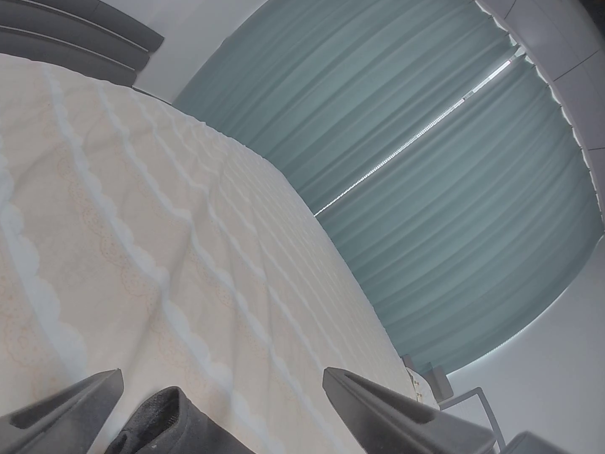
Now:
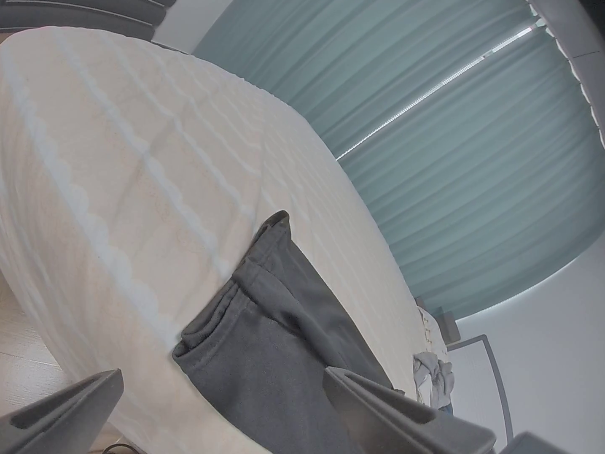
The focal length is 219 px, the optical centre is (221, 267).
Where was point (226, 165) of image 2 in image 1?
[84, 266]
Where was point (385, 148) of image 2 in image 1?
[366, 201]
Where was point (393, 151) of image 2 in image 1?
[375, 204]
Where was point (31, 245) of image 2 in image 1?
out of view
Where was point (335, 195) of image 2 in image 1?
[315, 266]
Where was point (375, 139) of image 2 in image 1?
[355, 192]
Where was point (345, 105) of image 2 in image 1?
[324, 158]
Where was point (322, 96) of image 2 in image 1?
[300, 149]
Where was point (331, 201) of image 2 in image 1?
[309, 278]
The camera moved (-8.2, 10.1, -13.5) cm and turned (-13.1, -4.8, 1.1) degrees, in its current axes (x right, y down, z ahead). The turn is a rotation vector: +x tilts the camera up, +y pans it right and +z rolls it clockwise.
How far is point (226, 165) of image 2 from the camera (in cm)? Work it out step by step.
Match in image 1: (84, 266)
Lens distortion: too large to triangulate
Estimated depth ≈ 26.2 cm
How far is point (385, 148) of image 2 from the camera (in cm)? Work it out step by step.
Match in image 1: (366, 201)
Lens distortion: too large to triangulate
Estimated depth ≈ 117.9 cm
